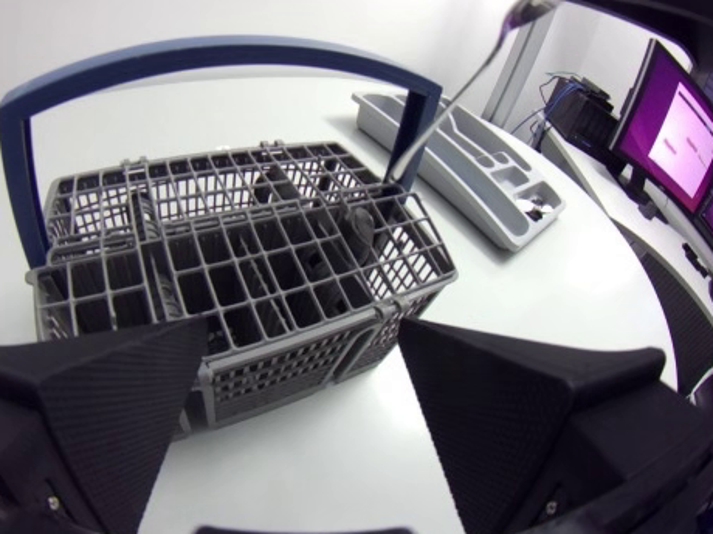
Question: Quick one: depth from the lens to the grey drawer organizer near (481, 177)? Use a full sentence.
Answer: The z-distance from the camera to the grey drawer organizer near (481, 177) is 19.9 in.

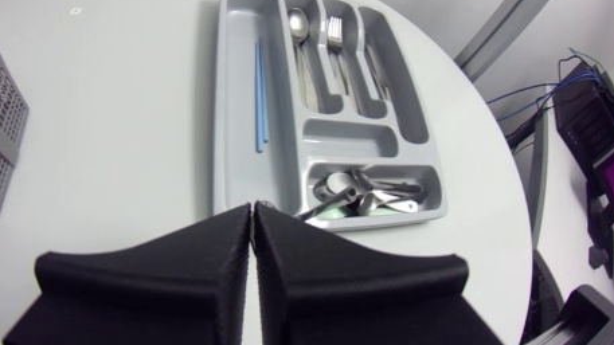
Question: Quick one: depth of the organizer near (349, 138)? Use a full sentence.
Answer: The z-distance from the camera to the organizer near (349, 138) is 14.7 in.

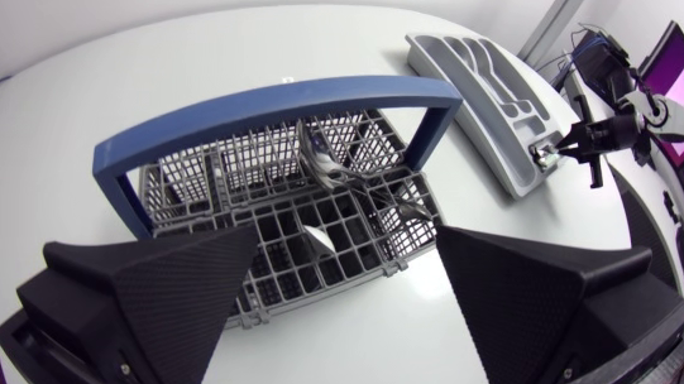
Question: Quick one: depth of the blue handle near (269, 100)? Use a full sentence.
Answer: The z-distance from the camera to the blue handle near (269, 100) is 4.4 in.

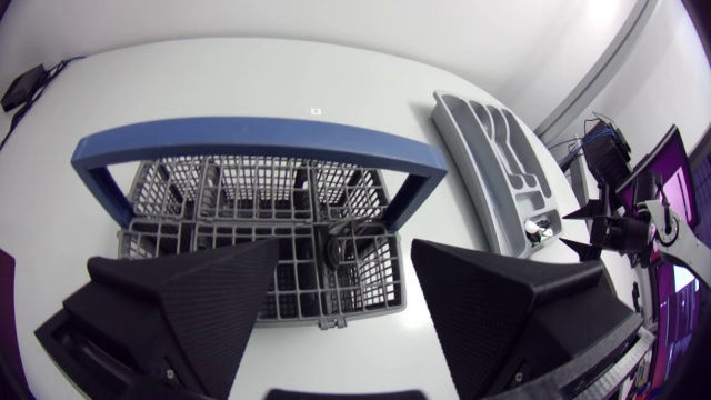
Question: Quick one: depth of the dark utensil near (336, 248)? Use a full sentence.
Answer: The z-distance from the camera to the dark utensil near (336, 248) is 6.9 in.

